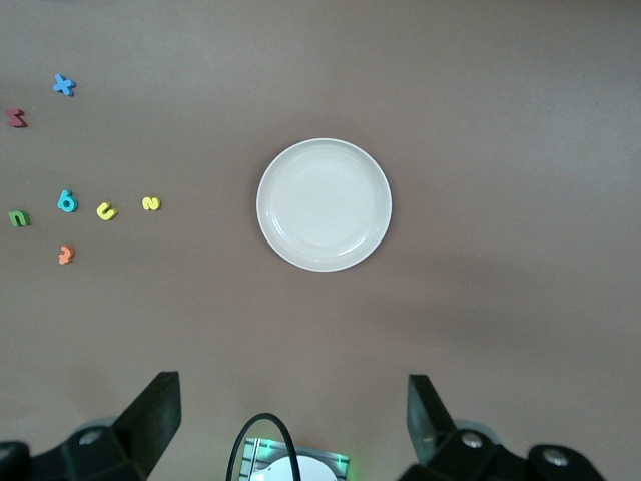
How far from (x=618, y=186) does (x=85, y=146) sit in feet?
2.651

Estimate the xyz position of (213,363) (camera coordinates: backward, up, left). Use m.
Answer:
(-0.681, -0.213, 0.192)

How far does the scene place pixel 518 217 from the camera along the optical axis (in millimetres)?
591

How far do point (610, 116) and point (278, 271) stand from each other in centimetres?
53.9

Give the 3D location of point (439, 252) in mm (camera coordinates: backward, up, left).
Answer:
(-610, -16, -183)

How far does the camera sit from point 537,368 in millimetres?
656

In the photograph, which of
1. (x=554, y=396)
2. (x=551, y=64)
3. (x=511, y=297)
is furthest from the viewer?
(x=554, y=396)

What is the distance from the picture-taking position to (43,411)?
2.367 ft

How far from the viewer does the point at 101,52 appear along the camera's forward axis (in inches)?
21.76

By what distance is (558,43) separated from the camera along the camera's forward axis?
0.527 meters

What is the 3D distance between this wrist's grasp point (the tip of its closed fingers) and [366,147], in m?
0.461

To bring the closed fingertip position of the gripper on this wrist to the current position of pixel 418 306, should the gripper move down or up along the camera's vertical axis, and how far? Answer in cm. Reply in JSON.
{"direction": "down", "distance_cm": 4.5}

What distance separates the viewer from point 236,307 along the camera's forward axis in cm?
65.0

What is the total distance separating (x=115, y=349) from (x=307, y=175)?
0.460m

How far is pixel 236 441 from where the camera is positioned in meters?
0.716

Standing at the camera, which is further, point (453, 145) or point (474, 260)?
point (474, 260)

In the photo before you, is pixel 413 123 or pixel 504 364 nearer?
pixel 413 123

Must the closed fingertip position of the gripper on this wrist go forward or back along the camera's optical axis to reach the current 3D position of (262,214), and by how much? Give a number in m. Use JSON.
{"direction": "forward", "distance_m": 0.423}

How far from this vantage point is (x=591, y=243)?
596mm

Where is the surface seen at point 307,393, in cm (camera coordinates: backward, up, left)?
(-68.8, -26.9, 2.7)

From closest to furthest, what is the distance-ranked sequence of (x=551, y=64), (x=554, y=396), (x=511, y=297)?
(x=551, y=64) < (x=511, y=297) < (x=554, y=396)

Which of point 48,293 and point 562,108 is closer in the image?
point 562,108

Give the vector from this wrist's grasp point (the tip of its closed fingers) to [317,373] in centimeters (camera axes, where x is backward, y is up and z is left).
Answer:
(-51.2, -16.9, -0.2)

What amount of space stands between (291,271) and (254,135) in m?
0.217

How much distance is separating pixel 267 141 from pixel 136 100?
0.202 m

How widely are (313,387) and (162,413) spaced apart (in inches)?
23.11

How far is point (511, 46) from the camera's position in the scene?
1.739 ft
